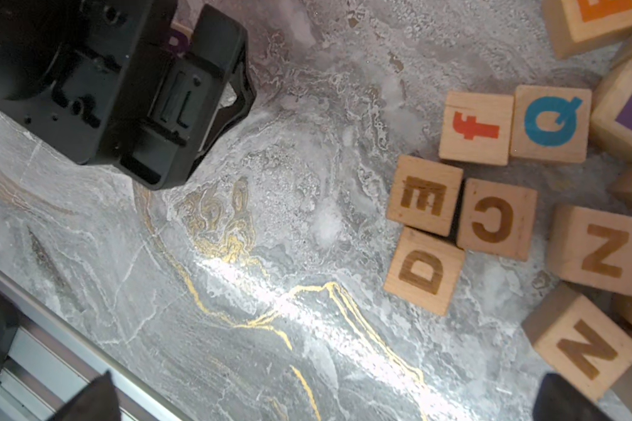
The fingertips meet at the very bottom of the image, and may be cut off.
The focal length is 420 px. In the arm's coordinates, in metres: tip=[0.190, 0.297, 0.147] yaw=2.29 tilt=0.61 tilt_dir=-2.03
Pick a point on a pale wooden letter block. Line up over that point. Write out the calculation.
Pale wooden letter block: at (577, 337)
Going straight down, the gripper lands at: (388, 287)
Gap right in the image ≈ 0.081 m
Gap up in the image ≈ -0.010 m
Image right, in the arm's axes = (cos(yaw), sin(yaw)) = (cos(2.29), sin(2.29)) = (-0.659, 0.752)
Image up, in the arm's axes = (-sin(yaw), cos(yaw)) = (-0.752, -0.659)
Move = gap right × image right + gap up × image up = 0.081 × (-0.659, 0.752) + (-0.010) × (-0.752, -0.659) = (-0.046, 0.068) m
Target = tip + move = (0.190, 0.297) + (-0.046, 0.068) = (0.144, 0.365) m
Length of the move = √((-0.046)² + 0.068²) = 0.082 m
Lined up before moving (within 0.02 m)? 0.082 ≥ 0.02, so no
